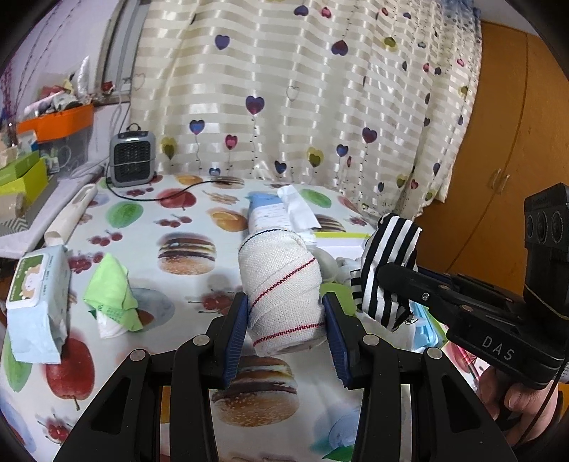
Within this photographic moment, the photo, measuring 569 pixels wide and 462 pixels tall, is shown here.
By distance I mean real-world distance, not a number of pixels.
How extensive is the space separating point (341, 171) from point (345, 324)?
2.528 ft

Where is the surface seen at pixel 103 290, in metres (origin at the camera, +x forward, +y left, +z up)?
(0.190, 0.213, -0.058)

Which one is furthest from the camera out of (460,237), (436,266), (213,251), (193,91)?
(436,266)

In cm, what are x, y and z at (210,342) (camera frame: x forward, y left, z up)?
(7.5, 2.8, -3.9)

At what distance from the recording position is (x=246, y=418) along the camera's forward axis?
0.526 ft

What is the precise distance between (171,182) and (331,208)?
1.392ft

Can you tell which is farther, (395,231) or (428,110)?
(428,110)

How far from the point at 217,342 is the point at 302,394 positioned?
0.178m

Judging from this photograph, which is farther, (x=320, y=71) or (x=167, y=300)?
(x=320, y=71)

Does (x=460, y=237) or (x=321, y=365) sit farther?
(x=460, y=237)

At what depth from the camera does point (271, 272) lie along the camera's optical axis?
11.5 centimetres

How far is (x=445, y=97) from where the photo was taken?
608 mm

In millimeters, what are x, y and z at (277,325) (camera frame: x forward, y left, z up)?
(101, 3, -41)

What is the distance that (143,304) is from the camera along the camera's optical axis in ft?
0.743

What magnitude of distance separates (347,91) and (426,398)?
779 millimetres

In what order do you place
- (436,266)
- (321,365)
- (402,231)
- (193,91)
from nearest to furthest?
(402,231) < (321,365) < (193,91) < (436,266)

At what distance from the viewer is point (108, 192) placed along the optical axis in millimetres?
389

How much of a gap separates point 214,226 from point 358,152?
0.674m

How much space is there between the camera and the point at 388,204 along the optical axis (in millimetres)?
992

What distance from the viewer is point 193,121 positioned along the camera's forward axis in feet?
1.719

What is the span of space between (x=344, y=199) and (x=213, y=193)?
0.383 metres

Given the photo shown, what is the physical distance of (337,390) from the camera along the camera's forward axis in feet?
0.671

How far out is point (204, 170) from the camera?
63.1 centimetres
